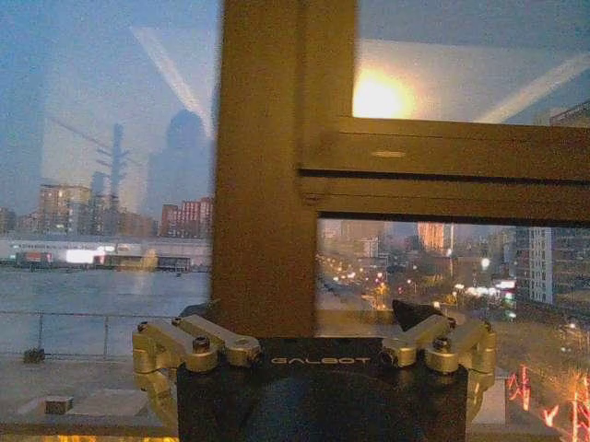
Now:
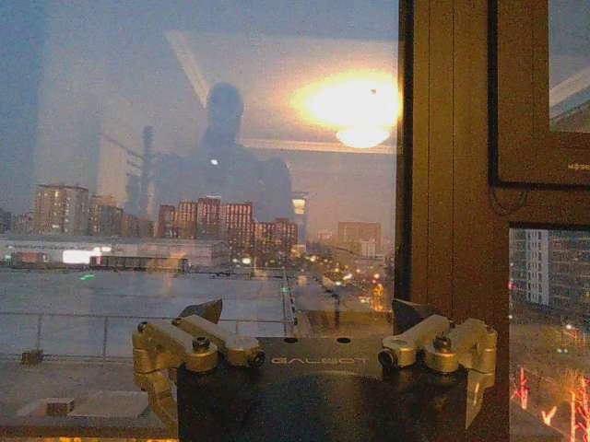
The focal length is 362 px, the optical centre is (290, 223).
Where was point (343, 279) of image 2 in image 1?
moved
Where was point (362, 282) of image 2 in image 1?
moved
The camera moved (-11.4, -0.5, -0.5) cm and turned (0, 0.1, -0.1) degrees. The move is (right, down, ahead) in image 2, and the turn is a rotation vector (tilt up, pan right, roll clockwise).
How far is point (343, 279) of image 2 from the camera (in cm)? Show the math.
Match in image 1: it moved, so can't triangulate
Depth by eye ≈ 23.9 cm
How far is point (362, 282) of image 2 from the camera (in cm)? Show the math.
Match in image 1: it moved, so can't triangulate
Depth by eye ≈ 23.5 cm
